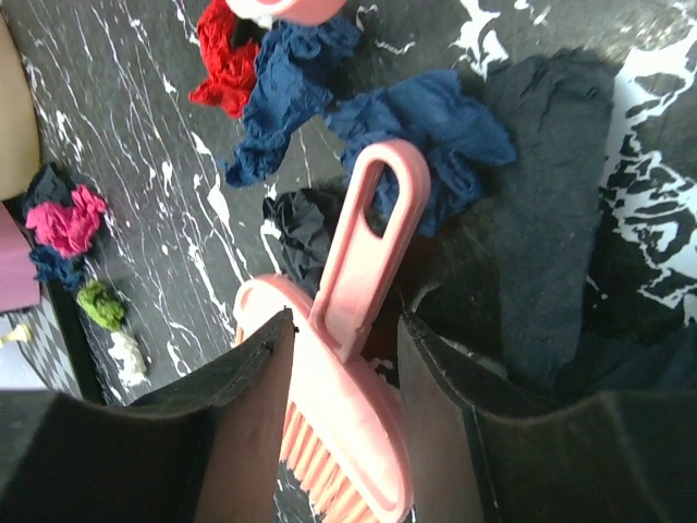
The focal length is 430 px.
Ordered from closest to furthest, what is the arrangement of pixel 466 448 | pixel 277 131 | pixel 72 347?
pixel 466 448
pixel 277 131
pixel 72 347

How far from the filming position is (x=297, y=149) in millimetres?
163

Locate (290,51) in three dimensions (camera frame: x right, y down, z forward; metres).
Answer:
(-0.017, -0.060, 0.120)

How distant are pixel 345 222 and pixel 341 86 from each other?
4.9 centimetres

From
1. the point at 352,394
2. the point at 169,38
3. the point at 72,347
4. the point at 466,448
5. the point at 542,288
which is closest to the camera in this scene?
the point at 466,448

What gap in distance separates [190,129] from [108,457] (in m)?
0.20

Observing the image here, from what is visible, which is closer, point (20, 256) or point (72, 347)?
point (20, 256)

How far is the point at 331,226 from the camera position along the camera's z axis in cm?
14.6

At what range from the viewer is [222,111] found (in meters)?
0.18

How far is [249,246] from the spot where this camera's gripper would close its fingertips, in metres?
0.08

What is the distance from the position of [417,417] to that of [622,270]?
61 mm

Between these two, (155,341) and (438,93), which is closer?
(438,93)

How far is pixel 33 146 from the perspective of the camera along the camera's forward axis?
35.7 cm

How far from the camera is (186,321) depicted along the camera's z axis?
28.2 centimetres

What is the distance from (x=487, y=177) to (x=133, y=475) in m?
0.10

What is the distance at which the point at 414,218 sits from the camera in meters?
0.11

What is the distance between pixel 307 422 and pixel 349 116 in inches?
5.17

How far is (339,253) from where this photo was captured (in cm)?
13.2

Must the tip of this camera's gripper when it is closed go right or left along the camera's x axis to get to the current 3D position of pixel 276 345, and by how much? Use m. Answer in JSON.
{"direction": "left", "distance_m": 0.018}

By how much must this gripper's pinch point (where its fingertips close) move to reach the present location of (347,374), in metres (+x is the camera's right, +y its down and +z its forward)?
(0.001, 0.018, -0.001)

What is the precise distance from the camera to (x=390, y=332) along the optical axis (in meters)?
0.16

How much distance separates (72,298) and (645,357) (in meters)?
0.51

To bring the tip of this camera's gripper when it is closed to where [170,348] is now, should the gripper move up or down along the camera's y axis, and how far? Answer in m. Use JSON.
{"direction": "down", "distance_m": 0.042}

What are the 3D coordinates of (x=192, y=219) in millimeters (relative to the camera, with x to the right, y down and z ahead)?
(-86, -25, 233)

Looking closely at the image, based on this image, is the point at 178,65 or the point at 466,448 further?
the point at 178,65

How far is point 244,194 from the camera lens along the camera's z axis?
19.4 centimetres

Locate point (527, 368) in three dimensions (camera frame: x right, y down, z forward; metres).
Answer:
(0.041, 0.023, 0.097)
